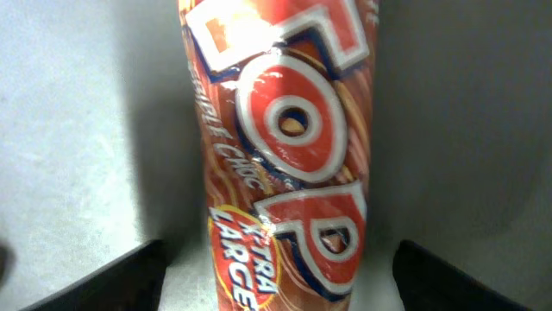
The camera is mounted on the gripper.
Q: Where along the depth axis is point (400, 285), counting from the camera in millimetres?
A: roughly 89 mm
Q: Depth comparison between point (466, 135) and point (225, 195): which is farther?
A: point (466, 135)
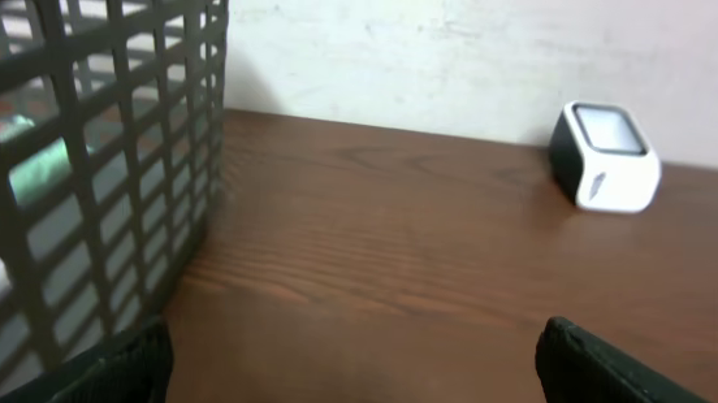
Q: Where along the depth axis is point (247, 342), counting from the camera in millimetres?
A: roughly 284 mm
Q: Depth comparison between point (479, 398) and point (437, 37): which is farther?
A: point (437, 37)
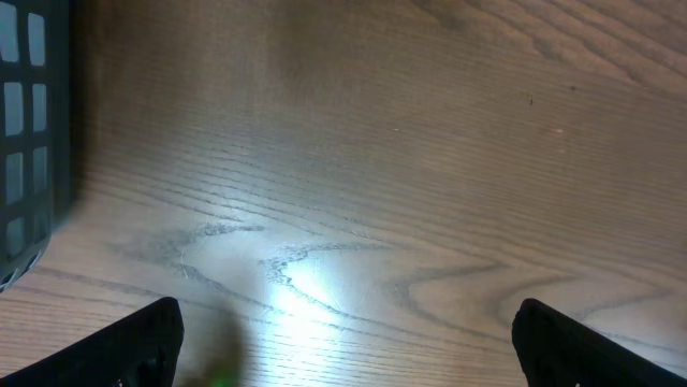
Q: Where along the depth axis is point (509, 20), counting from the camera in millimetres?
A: roughly 271 mm
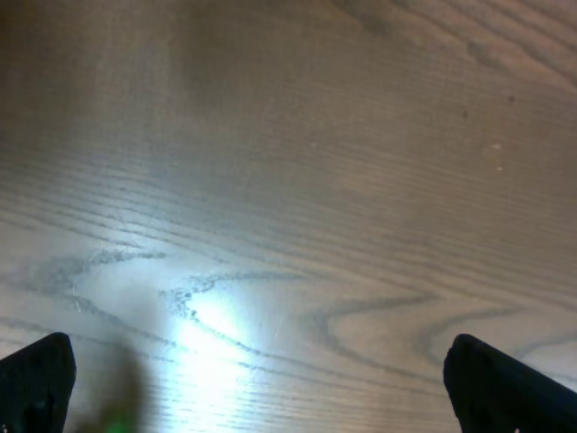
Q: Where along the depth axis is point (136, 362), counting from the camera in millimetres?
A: roughly 292 mm
